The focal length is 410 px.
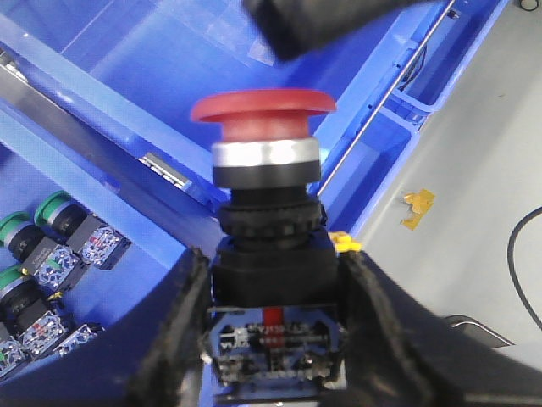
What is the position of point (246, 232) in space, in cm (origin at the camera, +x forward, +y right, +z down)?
(10.6, -0.6, 1.2)

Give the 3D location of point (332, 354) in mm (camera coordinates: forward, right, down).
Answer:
(109, 16, 45)

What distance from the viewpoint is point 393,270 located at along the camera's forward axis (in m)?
1.153

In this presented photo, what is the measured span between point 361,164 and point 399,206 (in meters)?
0.255

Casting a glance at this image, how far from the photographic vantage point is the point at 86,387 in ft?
0.193

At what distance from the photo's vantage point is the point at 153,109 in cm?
43.3

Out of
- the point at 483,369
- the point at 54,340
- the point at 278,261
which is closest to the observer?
the point at 483,369

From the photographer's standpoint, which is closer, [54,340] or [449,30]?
[54,340]

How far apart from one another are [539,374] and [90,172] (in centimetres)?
23.5

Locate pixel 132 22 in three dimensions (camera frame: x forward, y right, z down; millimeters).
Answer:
(459, -153, -178)

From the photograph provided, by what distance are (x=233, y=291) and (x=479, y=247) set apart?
3.965ft

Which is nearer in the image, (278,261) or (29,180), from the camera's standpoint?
(278,261)

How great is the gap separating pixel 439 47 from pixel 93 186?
1105 millimetres

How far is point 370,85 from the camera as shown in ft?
0.907

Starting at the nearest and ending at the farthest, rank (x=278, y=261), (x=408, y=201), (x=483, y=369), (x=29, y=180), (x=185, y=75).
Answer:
(x=483, y=369), (x=278, y=261), (x=29, y=180), (x=185, y=75), (x=408, y=201)

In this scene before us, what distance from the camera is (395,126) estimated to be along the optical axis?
937 millimetres

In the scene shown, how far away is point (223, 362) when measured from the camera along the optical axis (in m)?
0.108

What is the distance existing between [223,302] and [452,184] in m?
1.241

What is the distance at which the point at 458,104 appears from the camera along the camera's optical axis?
1315mm

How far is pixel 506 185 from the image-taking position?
47.73 inches

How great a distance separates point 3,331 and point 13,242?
7.3 cm

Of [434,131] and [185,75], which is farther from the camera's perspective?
[434,131]

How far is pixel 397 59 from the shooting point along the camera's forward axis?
0.288 m
